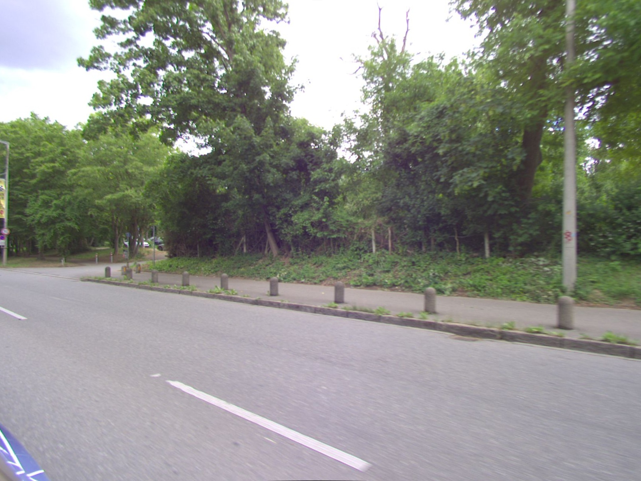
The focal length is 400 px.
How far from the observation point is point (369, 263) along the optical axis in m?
15.0

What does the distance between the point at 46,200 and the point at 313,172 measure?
2960 centimetres

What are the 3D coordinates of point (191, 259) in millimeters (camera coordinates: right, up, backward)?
(-7871, -1098, -24431)

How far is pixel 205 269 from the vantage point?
68.0 ft

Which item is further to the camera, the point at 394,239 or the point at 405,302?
the point at 394,239

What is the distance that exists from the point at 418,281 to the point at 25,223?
43.5m

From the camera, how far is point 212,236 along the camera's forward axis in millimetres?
22598

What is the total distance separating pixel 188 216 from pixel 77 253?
134 ft

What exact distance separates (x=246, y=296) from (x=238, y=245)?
10.3 m

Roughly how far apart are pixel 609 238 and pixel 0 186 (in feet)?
148

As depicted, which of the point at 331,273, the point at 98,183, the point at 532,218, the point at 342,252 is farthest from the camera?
the point at 98,183

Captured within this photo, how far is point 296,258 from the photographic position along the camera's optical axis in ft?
60.3

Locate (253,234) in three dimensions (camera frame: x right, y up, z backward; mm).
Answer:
(-3509, 308, -21016)

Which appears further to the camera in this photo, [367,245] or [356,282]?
[367,245]

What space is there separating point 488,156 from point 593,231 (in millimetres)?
3447

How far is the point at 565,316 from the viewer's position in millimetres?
8068

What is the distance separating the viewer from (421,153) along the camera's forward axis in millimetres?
13722

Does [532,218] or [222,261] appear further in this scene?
[222,261]

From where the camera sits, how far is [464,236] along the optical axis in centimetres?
1545

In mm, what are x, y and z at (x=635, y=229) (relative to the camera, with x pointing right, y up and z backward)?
(7984, 267, -10139)

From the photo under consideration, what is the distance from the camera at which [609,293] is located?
9308 mm

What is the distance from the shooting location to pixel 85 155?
35851 mm

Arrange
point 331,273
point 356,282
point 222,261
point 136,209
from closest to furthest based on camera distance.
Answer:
1. point 356,282
2. point 331,273
3. point 222,261
4. point 136,209
